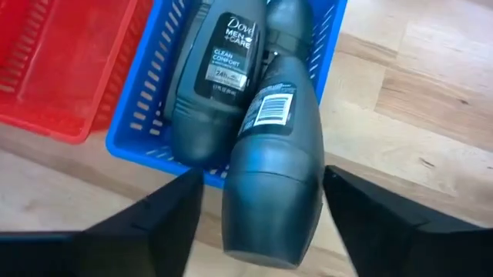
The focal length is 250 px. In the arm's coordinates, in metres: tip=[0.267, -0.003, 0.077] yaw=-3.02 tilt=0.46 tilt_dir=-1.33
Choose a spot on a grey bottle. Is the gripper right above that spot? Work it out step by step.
Grey bottle: at (273, 155)
Spot straight below the gripper: (269, 181)
Gap right in the picture ≈ 0.001 m
Gap up in the picture ≈ 0.011 m
Picture right, in the arm's axes = (cos(yaw), sin(yaw)) = (cos(-3.02), sin(-3.02)) = (-0.993, -0.121)
Picture up, in the arm's axes = (-sin(yaw), cos(yaw)) = (0.121, -0.993)
Move = gap right × picture right + gap up × picture up = 0.001 × (-0.993, -0.121) + 0.011 × (0.121, -0.993) = (0.000, -0.011) m
Goal = tip + move = (0.267, -0.003) + (0.000, -0.011) = (0.267, -0.014) m
Distance to move = √(0.000² + (-0.011)²) = 0.011 m
Lined up (within 0.02 m)? 0.011 < 0.02, so yes
